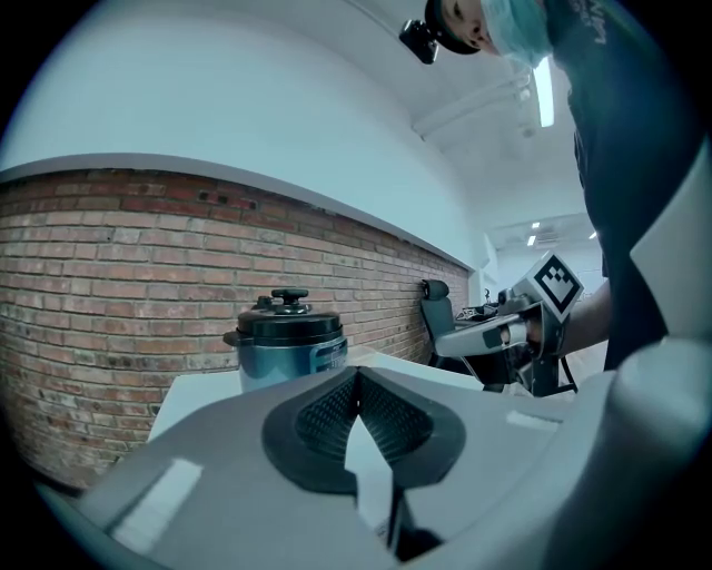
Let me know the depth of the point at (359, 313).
89.1 cm.
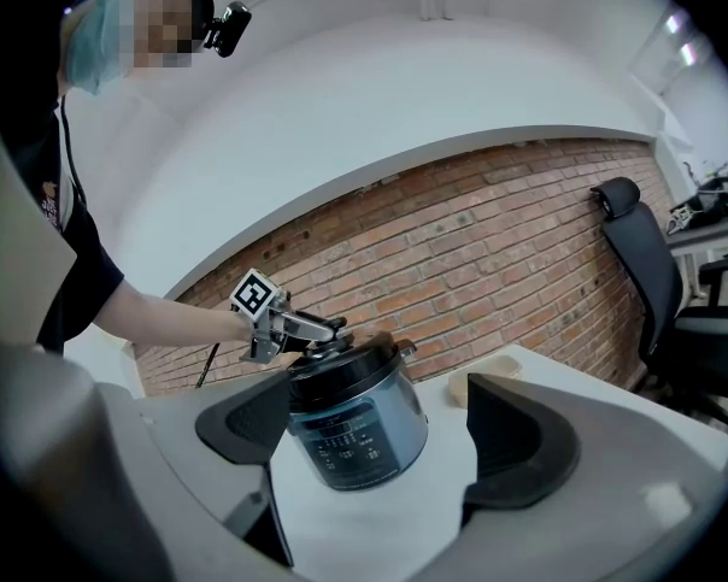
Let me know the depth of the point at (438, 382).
49.0 cm.
